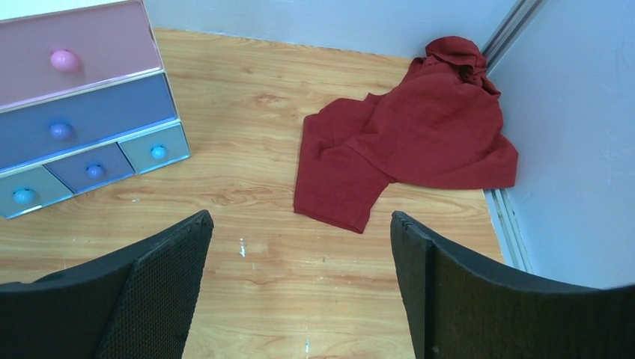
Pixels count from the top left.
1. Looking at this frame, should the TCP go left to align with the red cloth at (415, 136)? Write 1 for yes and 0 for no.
0
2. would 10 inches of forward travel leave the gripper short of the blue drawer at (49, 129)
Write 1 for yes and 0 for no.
0
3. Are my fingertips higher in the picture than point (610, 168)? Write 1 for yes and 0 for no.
0
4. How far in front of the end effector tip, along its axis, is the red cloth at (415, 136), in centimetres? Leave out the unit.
31.9
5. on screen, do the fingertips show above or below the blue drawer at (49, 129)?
below
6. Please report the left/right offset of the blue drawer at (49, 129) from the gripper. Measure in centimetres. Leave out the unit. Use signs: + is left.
26.0
